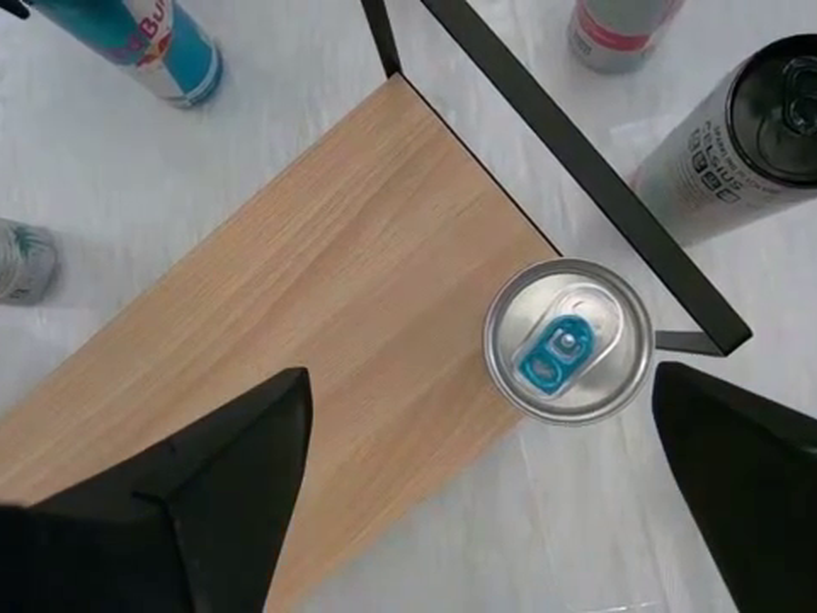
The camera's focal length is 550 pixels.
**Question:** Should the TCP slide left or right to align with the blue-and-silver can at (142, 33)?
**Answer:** Left

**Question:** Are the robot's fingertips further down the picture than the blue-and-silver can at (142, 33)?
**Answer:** Yes

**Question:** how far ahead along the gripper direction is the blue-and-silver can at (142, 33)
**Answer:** 9.0 in

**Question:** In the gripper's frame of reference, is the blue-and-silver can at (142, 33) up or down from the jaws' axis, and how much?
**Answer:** Up 3.6 in

